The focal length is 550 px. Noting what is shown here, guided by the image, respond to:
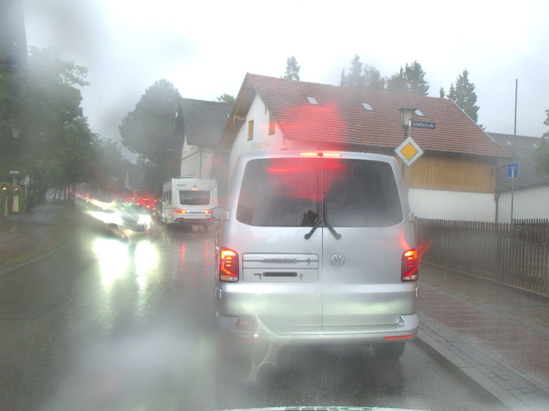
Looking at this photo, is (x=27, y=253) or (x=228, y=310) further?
(x=27, y=253)

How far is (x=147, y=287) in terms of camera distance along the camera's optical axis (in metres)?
10.2

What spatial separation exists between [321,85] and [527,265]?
2992cm

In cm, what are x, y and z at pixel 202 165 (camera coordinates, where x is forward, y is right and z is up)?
(5617, -718, 380)

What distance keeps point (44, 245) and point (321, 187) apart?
1504cm

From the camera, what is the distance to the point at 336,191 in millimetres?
4568

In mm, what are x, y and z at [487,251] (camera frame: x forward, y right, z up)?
(10269, 4014, -823)

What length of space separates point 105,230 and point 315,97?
1741 centimetres

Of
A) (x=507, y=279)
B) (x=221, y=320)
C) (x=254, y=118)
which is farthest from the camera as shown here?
(x=254, y=118)

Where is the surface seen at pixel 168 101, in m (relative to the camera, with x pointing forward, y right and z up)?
(77.17, -14.65, 13.69)

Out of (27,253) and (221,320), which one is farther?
(27,253)

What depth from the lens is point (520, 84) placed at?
22.9 metres

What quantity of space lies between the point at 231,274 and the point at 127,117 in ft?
246

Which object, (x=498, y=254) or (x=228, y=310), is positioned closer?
(x=228, y=310)

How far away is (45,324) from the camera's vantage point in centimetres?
712

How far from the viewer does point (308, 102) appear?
114 feet

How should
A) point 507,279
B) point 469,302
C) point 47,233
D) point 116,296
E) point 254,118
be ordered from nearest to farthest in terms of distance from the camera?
1. point 469,302
2. point 116,296
3. point 507,279
4. point 47,233
5. point 254,118

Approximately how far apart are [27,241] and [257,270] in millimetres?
15484

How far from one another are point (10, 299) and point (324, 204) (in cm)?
619

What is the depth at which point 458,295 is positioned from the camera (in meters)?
8.67

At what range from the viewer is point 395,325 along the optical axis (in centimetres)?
469

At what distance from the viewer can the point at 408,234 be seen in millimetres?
4783

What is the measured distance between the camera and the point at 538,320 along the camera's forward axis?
6.73m
